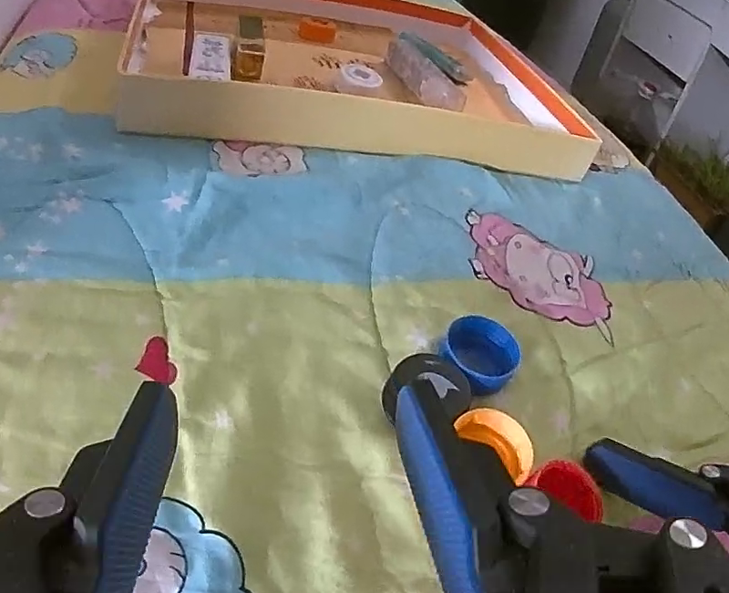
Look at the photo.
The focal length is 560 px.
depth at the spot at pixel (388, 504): 16.5 cm
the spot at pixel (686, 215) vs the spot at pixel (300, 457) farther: The spot at pixel (686, 215)
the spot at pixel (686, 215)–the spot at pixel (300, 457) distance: 37.3 cm
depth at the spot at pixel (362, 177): 28.0 cm
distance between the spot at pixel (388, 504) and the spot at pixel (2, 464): 11.6 cm
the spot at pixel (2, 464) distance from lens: 13.0 cm
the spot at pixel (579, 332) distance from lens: 24.7 cm
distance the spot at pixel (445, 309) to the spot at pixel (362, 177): 8.8 cm
